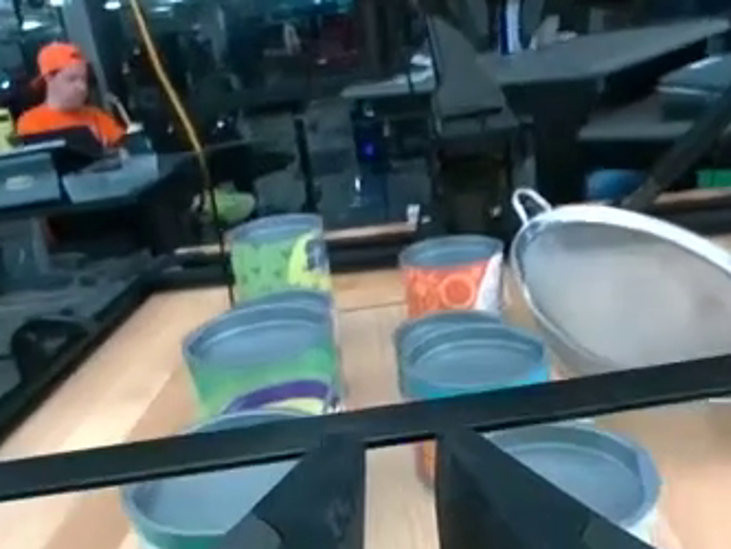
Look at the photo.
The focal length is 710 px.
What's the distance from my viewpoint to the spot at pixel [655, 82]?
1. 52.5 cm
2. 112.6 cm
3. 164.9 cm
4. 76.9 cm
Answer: 2
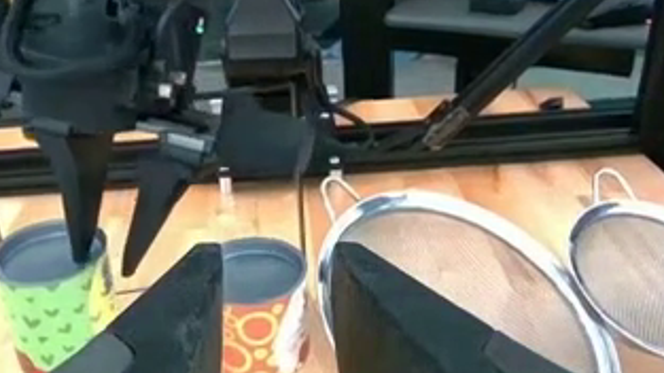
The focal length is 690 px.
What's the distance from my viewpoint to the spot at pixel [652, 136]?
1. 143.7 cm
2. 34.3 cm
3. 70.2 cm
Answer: 3
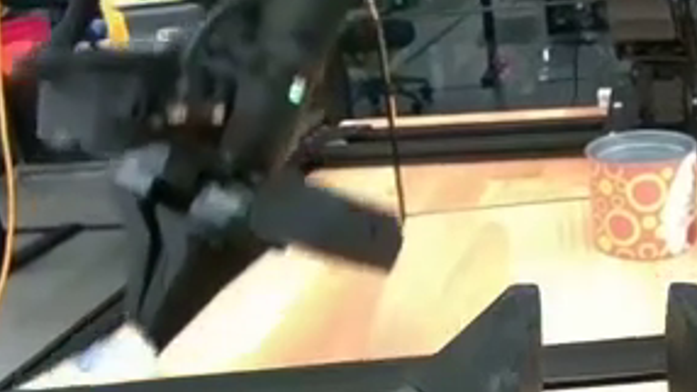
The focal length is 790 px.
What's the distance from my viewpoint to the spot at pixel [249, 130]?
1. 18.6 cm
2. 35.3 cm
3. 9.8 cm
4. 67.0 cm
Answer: 2
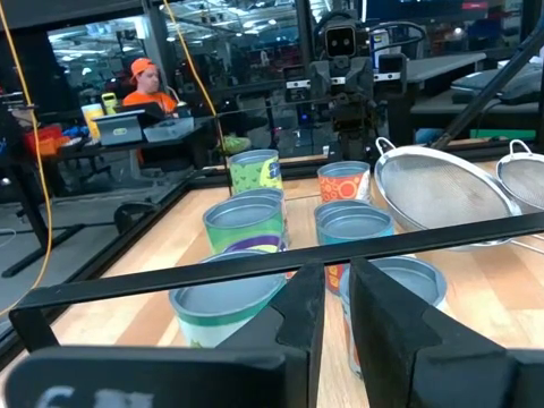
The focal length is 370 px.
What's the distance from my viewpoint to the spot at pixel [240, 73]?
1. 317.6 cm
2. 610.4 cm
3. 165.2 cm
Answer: 1
